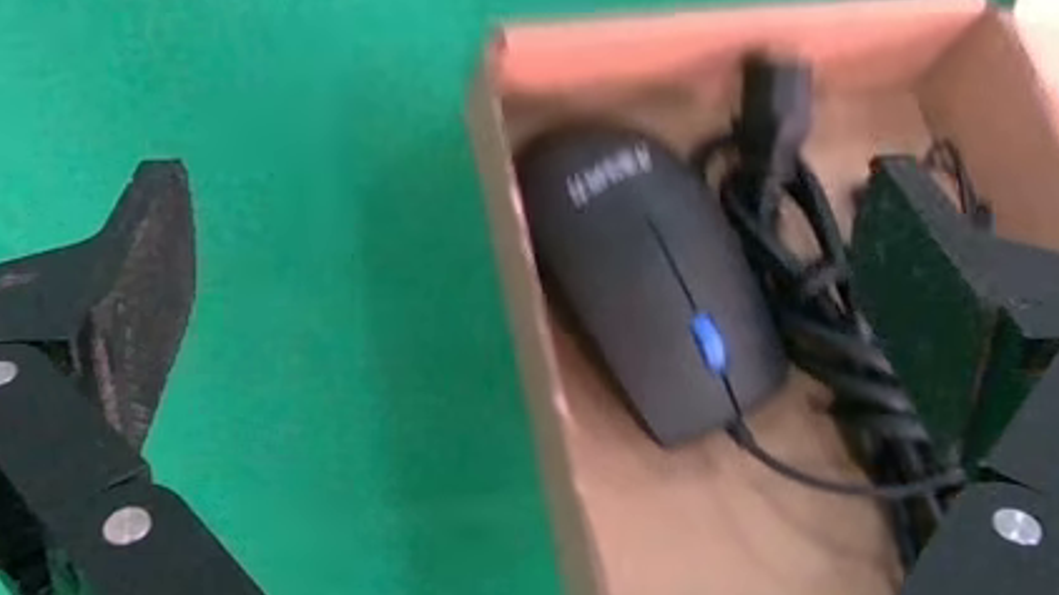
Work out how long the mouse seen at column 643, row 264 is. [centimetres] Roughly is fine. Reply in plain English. Somewhere around 10cm.
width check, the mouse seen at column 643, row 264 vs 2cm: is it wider yes
